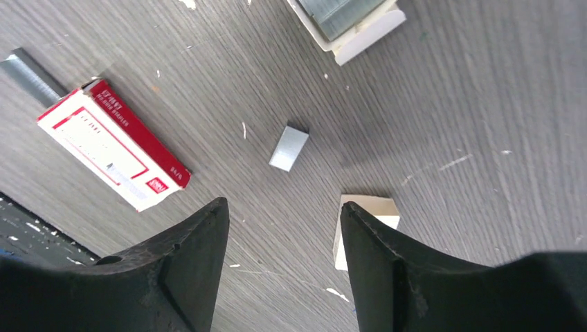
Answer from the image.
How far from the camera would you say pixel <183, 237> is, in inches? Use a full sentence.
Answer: From the viewpoint of this photo, pixel <183, 237> is 3.6 in away.
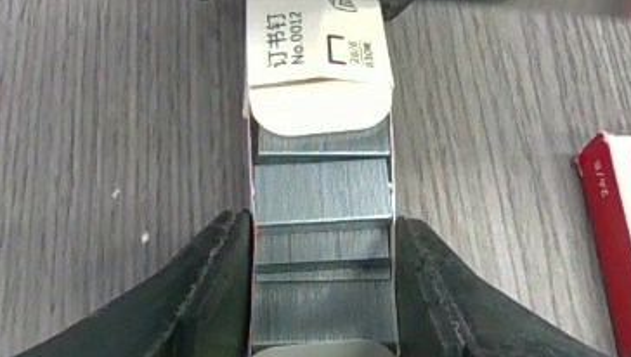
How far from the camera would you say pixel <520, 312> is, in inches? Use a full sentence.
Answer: From the viewpoint of this photo, pixel <520, 312> is 3.4 in away.
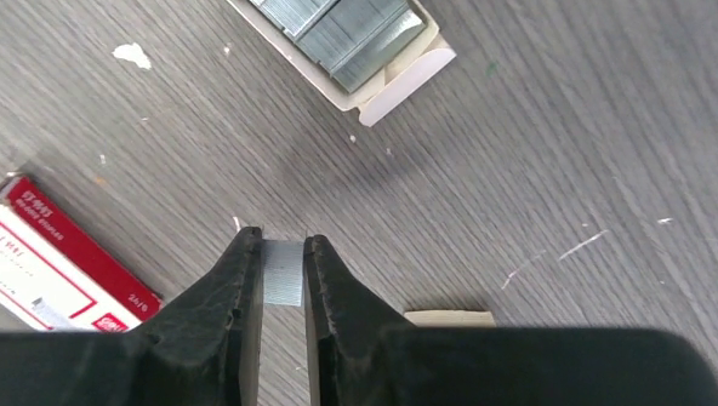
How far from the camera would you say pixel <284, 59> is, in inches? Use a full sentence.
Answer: From the viewpoint of this photo, pixel <284, 59> is 5.6 in away.
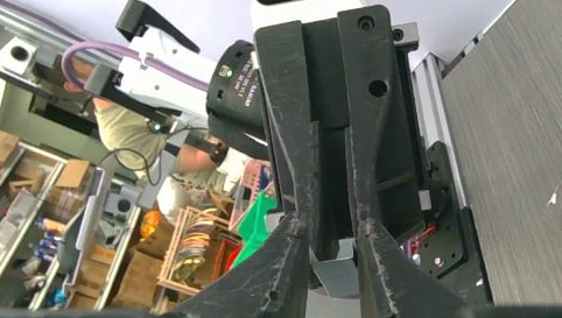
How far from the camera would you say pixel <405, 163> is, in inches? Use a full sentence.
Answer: From the viewpoint of this photo, pixel <405, 163> is 8.3 in away.
